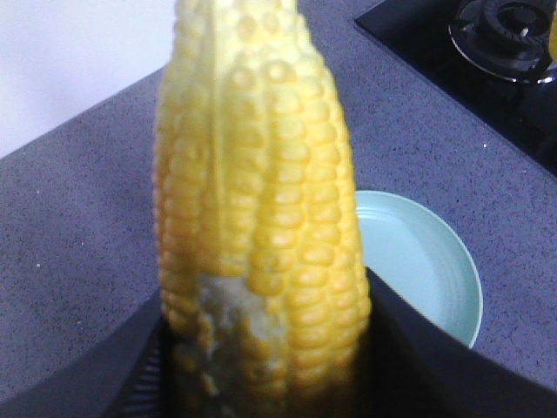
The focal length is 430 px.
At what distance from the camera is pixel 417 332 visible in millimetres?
82

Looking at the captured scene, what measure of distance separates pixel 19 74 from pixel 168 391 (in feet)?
1.581

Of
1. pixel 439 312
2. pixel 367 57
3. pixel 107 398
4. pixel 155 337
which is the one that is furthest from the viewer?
pixel 367 57

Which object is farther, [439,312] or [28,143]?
[28,143]

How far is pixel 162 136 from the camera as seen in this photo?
0.088 meters

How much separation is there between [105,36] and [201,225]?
1.621ft

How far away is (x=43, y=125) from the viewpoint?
1.767ft

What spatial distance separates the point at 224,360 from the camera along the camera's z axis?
8.4cm

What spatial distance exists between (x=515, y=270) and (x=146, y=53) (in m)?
0.503

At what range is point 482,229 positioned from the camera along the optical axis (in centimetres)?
47.8

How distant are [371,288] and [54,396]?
66 mm

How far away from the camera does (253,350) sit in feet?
0.270

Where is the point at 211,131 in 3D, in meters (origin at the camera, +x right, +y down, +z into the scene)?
(-0.011, -0.011, 0.081)

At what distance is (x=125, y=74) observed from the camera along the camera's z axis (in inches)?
22.23

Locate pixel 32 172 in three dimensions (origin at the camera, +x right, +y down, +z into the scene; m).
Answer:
(-0.281, -0.019, 0.521)

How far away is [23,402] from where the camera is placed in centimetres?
6.4

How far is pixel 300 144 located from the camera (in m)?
0.083

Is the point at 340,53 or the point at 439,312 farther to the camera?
the point at 340,53

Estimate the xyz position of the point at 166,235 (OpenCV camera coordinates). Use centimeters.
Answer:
(-2.1, 1.0, 8.8)

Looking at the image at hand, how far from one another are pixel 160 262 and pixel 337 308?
0.127 ft

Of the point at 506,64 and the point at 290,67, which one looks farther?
the point at 506,64

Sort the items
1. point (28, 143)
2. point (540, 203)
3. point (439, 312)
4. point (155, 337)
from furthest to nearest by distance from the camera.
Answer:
point (28, 143) → point (540, 203) → point (439, 312) → point (155, 337)

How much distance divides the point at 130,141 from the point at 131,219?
4.21 inches
